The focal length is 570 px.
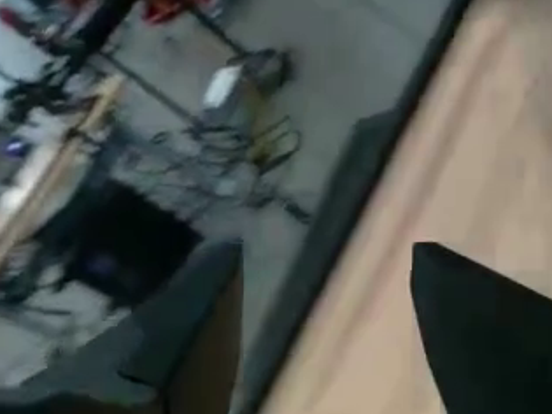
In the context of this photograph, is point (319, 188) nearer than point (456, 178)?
No

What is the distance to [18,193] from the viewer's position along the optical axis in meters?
2.607

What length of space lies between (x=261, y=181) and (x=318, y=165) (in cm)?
38.6

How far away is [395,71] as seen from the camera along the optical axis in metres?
2.444

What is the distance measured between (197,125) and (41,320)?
139.0cm

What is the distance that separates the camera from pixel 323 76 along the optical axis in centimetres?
291.6

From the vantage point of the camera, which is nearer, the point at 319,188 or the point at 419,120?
the point at 419,120

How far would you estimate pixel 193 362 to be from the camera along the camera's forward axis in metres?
0.070

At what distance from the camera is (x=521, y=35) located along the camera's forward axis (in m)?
0.620

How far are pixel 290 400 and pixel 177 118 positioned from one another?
2972 millimetres

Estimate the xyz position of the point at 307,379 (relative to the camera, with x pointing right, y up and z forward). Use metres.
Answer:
(0.032, -0.172, 0.581)

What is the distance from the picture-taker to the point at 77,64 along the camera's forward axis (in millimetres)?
2845

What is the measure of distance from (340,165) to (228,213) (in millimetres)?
1728

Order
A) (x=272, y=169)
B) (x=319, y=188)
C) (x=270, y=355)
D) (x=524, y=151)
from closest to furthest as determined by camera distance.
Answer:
(x=524, y=151) < (x=270, y=355) < (x=319, y=188) < (x=272, y=169)

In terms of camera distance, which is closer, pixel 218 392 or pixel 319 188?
pixel 218 392

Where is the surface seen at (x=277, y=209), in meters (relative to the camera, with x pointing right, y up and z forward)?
(0.008, -0.009, 2.519)

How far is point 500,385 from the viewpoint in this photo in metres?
0.074

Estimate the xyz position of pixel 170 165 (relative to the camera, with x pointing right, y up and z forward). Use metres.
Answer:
(-0.561, 0.222, 3.031)

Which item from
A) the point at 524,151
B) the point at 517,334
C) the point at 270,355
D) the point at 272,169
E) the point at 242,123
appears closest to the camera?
the point at 517,334

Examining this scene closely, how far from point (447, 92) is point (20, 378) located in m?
3.483

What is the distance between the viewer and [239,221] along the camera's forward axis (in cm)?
271.5

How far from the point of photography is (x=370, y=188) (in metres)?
0.668

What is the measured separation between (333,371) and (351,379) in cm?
2.6
